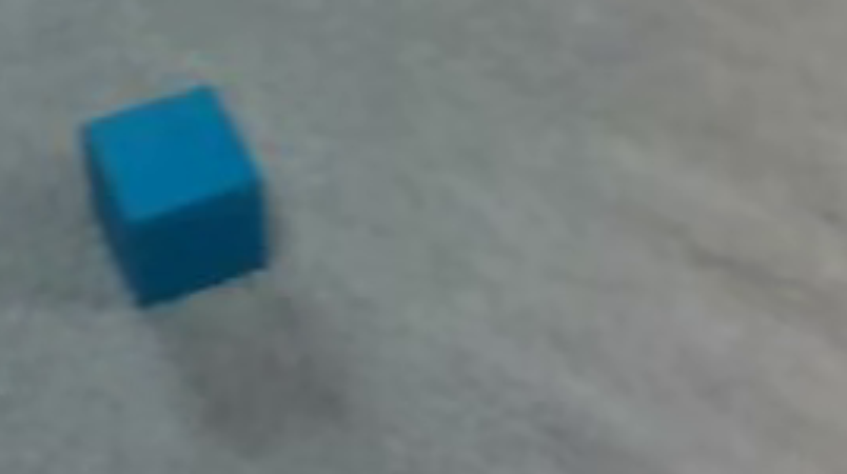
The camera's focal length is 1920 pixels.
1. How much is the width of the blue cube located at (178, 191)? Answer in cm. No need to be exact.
Close to 5 centimetres.
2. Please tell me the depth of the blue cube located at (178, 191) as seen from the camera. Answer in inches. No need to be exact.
Approximately 20 inches.
